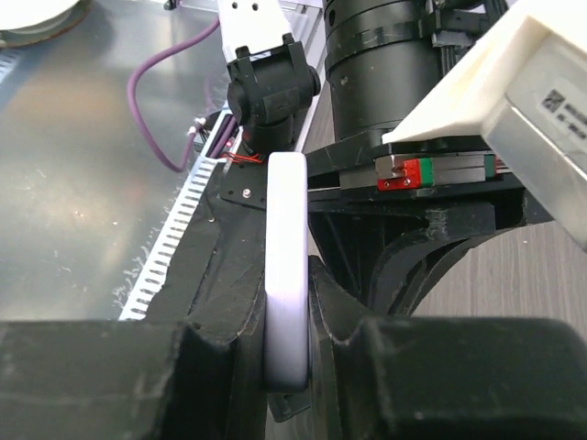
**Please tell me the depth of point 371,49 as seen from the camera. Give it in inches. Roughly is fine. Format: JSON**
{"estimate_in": 5}

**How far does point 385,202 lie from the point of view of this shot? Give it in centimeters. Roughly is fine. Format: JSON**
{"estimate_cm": 12}

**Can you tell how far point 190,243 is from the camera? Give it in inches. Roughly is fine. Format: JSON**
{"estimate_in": 16}

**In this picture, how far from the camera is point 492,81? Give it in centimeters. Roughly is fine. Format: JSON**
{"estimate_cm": 7}

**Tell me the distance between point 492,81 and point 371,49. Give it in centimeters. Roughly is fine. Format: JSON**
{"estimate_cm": 7}

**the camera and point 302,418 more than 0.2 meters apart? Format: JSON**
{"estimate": true}

